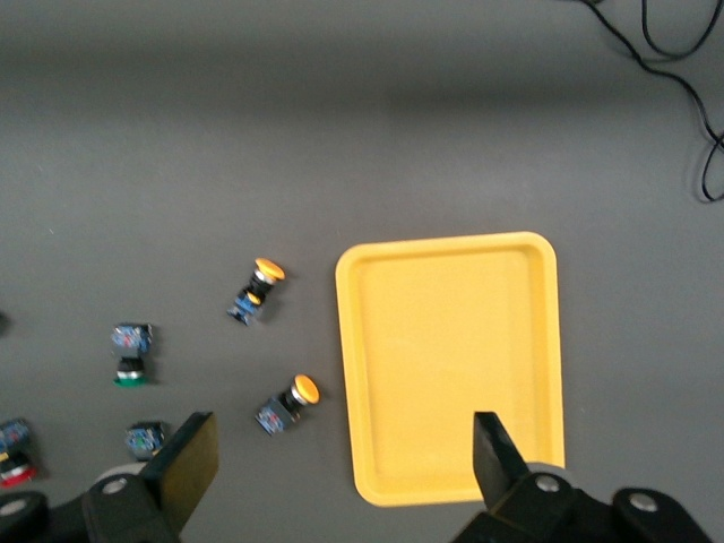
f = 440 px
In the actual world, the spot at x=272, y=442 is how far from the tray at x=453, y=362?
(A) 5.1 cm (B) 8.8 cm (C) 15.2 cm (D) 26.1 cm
(D)
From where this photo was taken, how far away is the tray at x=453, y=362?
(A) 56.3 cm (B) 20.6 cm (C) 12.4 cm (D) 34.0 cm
(A)
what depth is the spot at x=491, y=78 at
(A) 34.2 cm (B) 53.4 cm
(B)
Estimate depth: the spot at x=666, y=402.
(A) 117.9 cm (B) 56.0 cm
(B)
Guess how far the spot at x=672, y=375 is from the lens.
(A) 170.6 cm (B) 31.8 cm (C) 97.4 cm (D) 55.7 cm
(D)
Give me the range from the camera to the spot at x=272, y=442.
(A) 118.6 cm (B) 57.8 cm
(B)
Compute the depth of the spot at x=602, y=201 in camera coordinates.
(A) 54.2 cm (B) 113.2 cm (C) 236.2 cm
(A)
